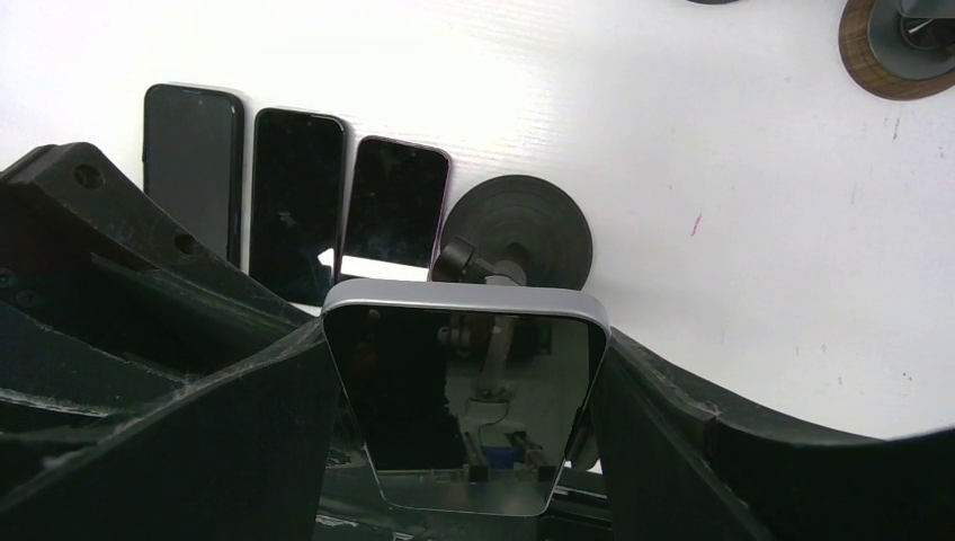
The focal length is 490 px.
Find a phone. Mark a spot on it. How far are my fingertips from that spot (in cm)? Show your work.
Where the fingertips would meet: pixel (465, 328), depth ≈ 14.9 cm
Phone: pixel (194, 121), depth ≈ 36.1 cm
Ahead = object depth - fingertip depth = 36.1 - 14.9 = 21.2 cm
Right of the fingertips ≈ -20.7 cm
Down from the fingertips ≈ -12.9 cm
Straight-line distance = √(ahead² + right² + down²) = √(21.2² + (-20.7)² + (-12.9)²) = 32.3 cm
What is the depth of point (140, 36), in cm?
36.3
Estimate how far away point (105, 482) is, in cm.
5.1
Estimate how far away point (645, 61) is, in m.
0.339
